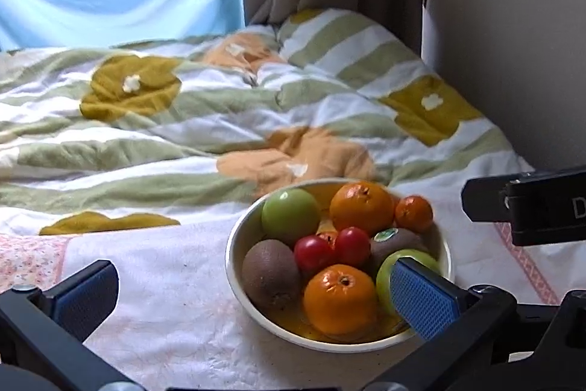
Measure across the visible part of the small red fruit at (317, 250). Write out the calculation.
True size: about 3.2 cm
Opposite edges: (295, 262), (330, 244)
Apparent size = sqrt((330 - 295)^2 + (262 - 244)^2) = 39 px
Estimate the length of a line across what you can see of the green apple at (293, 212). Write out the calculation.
True size: about 5.4 cm
Opposite edges: (264, 230), (315, 200)
Apparent size = sqrt((315 - 264)^2 + (230 - 200)^2) = 59 px
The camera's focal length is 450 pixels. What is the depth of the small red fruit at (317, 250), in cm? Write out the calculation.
Depth = focal length * true size / apparent size = 450 * 3.2 / 39 = 36.9 cm
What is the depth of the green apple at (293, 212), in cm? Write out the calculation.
Depth = focal length * true size / apparent size = 450 * 5.4 / 59 = 41.2 cm
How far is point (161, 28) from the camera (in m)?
1.520
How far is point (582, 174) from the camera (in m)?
0.114
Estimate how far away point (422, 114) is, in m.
0.926
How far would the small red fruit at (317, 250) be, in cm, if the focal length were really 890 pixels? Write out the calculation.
Depth = focal length * true size / apparent size = 890 * 3.2 / 39 = 73.0 cm
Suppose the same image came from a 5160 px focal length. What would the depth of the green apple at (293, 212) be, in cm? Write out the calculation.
Depth = focal length * true size / apparent size = 5160 * 5.4 / 59 = 472.3 cm
